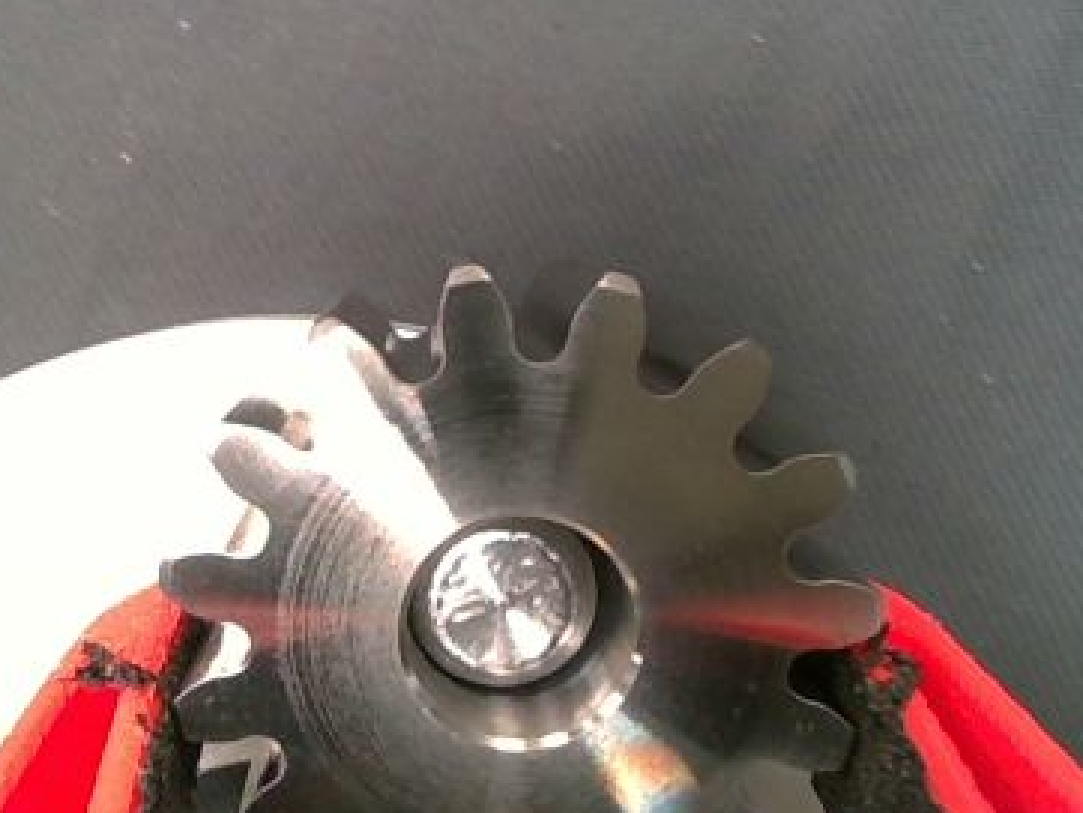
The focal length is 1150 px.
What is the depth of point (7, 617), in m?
0.106
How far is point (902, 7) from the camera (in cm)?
11.5
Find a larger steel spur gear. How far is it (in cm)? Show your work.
Location: (519, 608)
Endpoints: (271, 402), (741, 791)
Apparent size = √((741 - 271)² + (791 - 402)²) = 610 px
Real size ≈ 4.2 cm
Distance = focal length · real size / apparent size = 1150 · 4.2 / 610 = 7.9 cm
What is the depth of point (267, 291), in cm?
11.1
